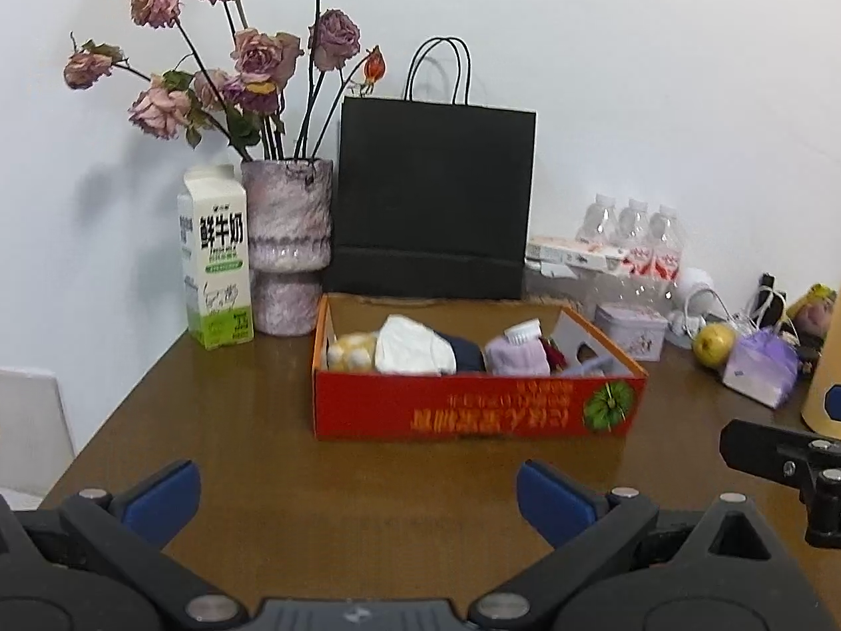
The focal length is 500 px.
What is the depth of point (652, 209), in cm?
70.9
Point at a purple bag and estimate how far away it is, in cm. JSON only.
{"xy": [762, 364], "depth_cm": 51.9}
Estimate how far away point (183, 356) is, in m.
0.62
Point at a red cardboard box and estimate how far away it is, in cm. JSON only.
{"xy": [352, 406], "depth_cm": 44.0}
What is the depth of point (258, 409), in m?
0.51
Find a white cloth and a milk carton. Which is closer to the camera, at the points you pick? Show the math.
White cloth: at (407, 349), depth: about 47.6 cm
Milk carton: at (212, 204), depth: about 58.2 cm
Comparison: 47.6 < 58.2
Closer: white cloth
